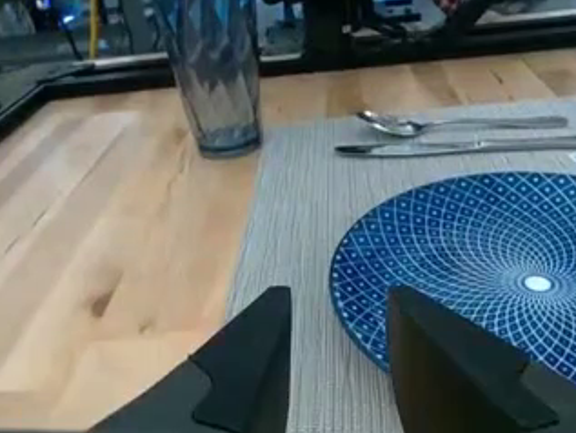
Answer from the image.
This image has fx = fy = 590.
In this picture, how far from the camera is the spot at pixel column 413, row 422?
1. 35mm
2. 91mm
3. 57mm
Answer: 2
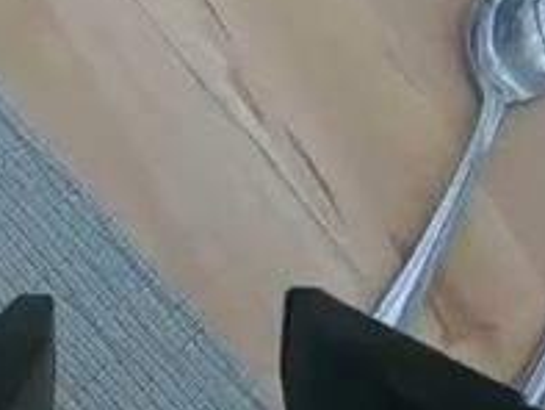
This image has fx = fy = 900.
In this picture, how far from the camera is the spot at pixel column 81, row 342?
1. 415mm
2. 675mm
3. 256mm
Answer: 3
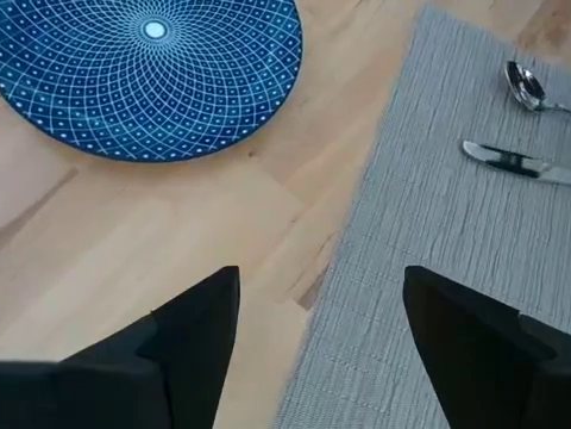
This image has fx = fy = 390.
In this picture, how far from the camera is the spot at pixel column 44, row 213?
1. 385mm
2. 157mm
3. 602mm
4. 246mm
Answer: 4
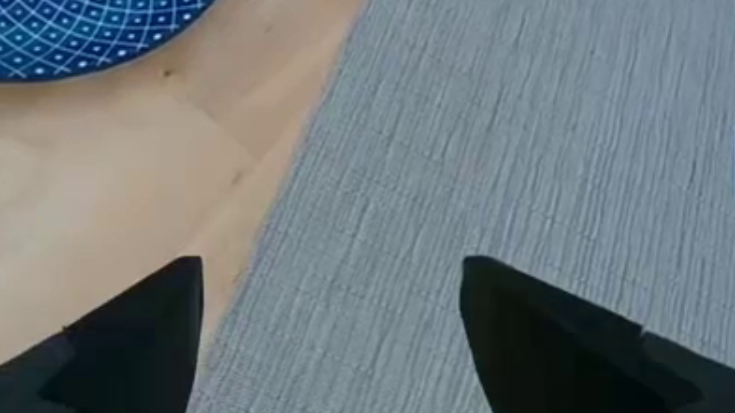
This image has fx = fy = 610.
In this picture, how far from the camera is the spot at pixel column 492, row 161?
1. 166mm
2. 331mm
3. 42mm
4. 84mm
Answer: 2
